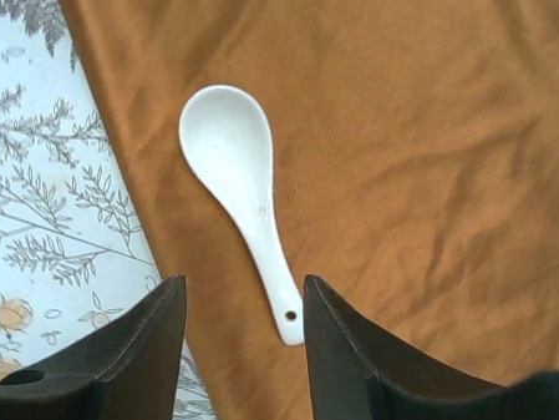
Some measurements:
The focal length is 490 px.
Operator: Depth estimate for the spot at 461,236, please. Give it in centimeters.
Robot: 26.7 cm
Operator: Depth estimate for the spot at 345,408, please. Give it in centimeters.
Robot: 8.4 cm
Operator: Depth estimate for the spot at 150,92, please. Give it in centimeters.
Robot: 24.1 cm
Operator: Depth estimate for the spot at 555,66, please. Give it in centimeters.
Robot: 26.6 cm
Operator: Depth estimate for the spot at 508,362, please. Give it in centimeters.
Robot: 27.3 cm
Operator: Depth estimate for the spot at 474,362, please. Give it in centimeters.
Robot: 27.1 cm
